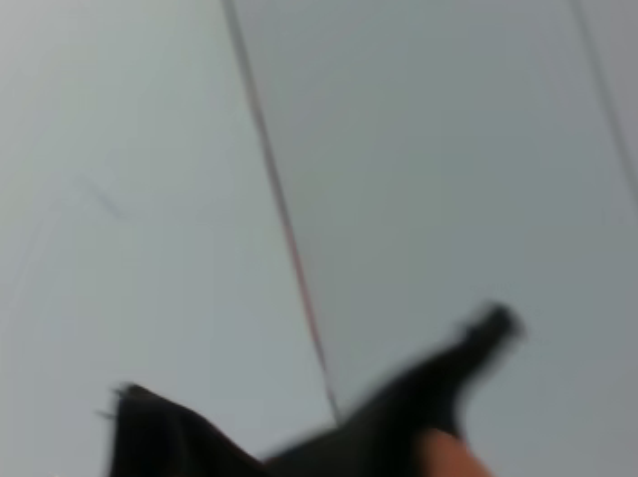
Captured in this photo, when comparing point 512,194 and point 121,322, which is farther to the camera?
point 121,322

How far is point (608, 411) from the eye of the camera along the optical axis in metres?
0.706

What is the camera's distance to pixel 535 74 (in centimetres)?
70.2

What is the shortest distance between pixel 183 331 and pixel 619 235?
0.389m

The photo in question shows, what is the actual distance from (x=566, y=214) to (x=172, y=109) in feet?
1.270

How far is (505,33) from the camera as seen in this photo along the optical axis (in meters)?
0.717

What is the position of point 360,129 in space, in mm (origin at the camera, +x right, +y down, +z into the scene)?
(33, -86, 856)

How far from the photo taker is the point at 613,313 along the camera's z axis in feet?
2.257

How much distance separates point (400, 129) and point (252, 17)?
0.212 m

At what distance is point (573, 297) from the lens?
71.1 centimetres

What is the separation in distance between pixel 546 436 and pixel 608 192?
0.182m

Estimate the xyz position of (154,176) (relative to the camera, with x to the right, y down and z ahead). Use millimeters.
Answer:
(-140, -53, 926)

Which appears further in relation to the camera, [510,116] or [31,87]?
[31,87]

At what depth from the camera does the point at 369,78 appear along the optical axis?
83.7cm

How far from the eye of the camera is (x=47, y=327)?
861 millimetres

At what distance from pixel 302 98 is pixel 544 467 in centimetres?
35.6

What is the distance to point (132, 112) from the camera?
0.928 metres

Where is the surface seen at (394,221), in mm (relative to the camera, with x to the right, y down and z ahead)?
(58, -13, 841)

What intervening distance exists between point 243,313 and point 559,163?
34.5cm

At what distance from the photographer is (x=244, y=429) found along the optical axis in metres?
0.924

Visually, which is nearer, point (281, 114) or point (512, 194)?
point (512, 194)
